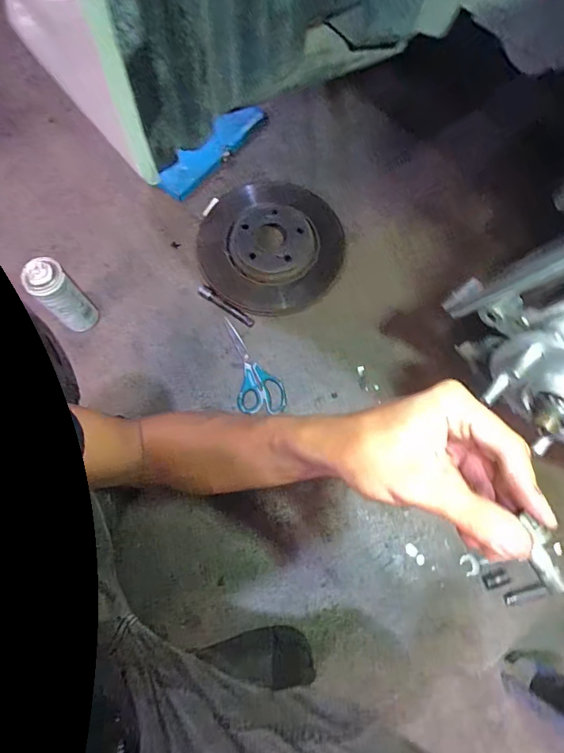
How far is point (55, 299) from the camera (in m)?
0.723
